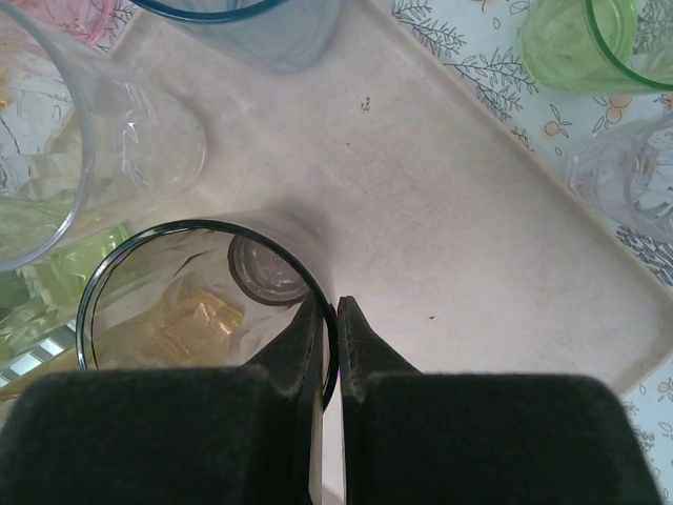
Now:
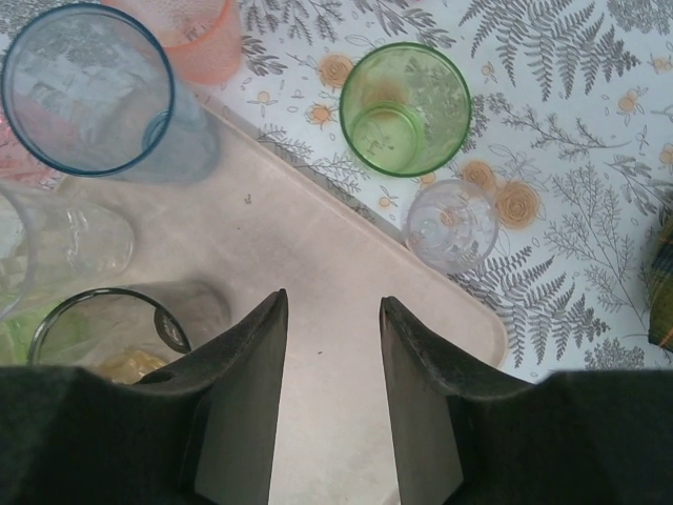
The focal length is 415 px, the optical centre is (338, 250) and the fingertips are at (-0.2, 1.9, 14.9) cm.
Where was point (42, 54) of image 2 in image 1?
out of view
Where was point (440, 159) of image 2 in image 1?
out of view
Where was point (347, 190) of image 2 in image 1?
[503, 107]
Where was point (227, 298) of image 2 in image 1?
[324, 235]
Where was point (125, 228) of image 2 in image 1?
[197, 128]
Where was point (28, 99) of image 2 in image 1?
out of view
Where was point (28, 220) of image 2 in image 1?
[81, 94]
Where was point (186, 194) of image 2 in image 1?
[282, 87]
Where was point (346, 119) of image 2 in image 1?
out of view
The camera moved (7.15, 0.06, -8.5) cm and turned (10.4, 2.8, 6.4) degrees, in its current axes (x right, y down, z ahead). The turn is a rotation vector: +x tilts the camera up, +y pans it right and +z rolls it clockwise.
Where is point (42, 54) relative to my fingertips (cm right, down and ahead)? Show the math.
Same point in image 1: out of view, so can't triangulate
Estimated depth ~ 20.8 cm
Right of the camera ~ -15.0 cm
Down from the camera ~ -10.0 cm
Offset = (right, down, depth) - fingertips = (-15.0, -10.0, 20.8) - (-0.2, 1.9, 14.9) = (-14.8, -11.9, 5.9) cm
Between the fingers? no
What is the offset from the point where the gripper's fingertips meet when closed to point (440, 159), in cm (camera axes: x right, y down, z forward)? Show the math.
Same point in image 1: out of view, so can't triangulate
Estimated depth ~ 26.6 cm
Right of the camera = (x - centre x) * depth / focal length = (440 - 338) * 26.6 / 415 = 6.5 cm
Down from the camera = (y - centre y) * depth / focal length = (159 - 250) * 26.6 / 415 = -5.8 cm
Offset = (right, down, depth) - fingertips = (6.5, -5.8, 26.6) - (-0.2, 1.9, 14.9) = (6.7, -7.7, 11.7) cm
Between the fingers? no
